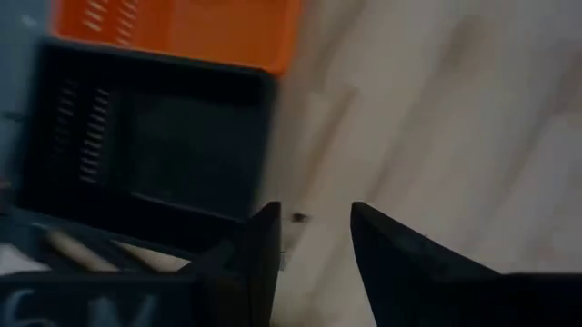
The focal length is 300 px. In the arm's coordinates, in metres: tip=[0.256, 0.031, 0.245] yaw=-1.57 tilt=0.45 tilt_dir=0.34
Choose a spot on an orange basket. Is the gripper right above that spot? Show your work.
Orange basket: pixel (233, 32)
Where the gripper would land: (335, 196)
Offset right in the image ≈ -0.130 m
Offset up in the image ≈ 0.216 m
Image right, in the arm's axes = (cos(yaw), sin(yaw)) = (cos(-1.57), sin(-1.57)) = (0.001, -1.000)
Image up, in the arm's axes = (-sin(yaw), cos(yaw)) = (1.000, 0.001)
Move = offset right · image right + offset up · image up = -0.130 · (0.001, -1.000) + 0.216 · (1.000, 0.001) = (0.216, 0.130) m
Target = tip + move = (0.256, 0.031) + (0.216, 0.130) = (0.472, 0.161) m
Distance to move = √(0.216² + 0.130²) = 0.252 m
Lined up (within 0.02 m)? 0.252 ≥ 0.02, so no
